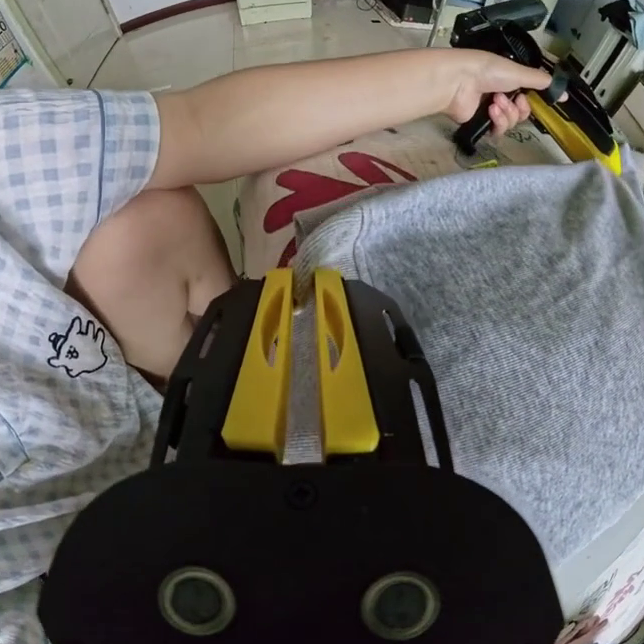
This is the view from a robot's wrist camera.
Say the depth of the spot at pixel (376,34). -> 108.4 centimetres, roughly.
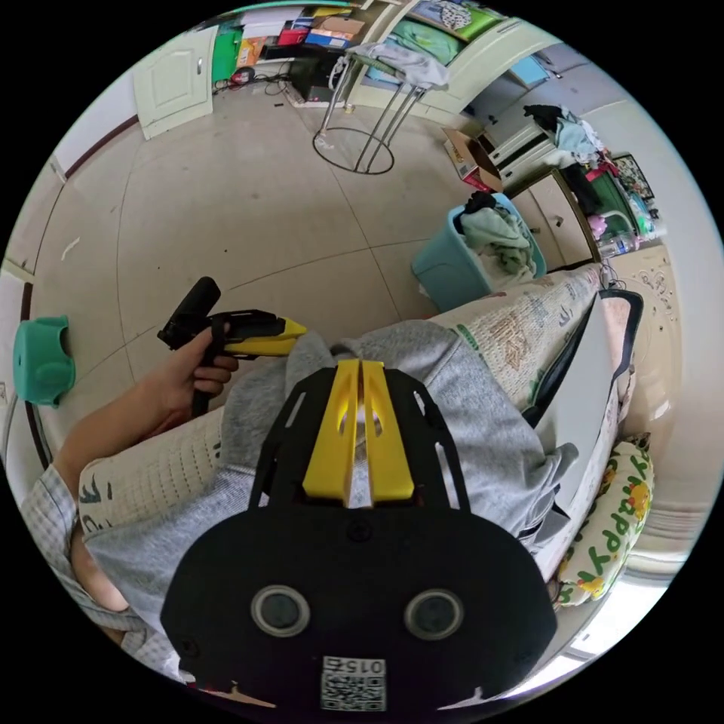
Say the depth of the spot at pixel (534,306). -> 32.8 centimetres, roughly.
